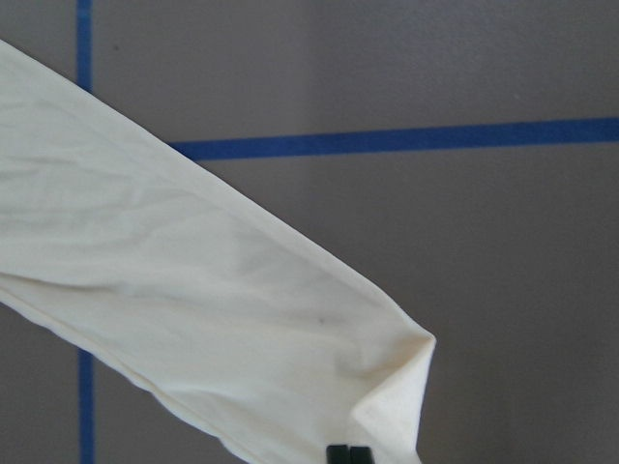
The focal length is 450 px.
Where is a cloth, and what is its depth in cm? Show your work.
Location: (138, 256)
Edges: (127, 377), (245, 197)
Size in the image = √((245 - 127)² + (377 - 197)²) = 215 px
True size ≈ 11.6 cm
Depth = focal length × true size / size in the image = 450 × 11.6 / 215 = 24.3 cm
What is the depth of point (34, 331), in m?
0.253
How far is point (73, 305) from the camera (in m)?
0.247
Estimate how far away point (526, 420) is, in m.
0.191
